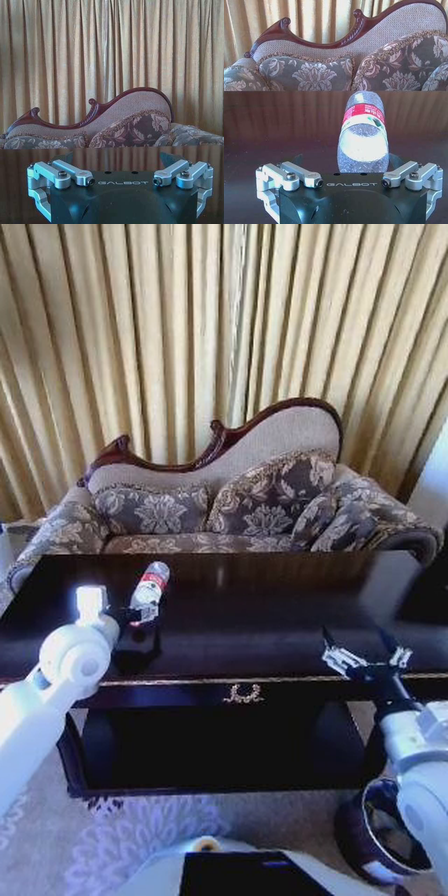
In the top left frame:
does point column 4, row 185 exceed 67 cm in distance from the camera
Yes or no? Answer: no
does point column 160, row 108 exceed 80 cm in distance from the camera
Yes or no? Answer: yes
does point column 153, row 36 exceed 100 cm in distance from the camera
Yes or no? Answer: yes
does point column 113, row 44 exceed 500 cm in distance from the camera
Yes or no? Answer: no
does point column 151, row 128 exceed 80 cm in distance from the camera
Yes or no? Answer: yes
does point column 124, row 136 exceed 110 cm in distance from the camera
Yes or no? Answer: yes
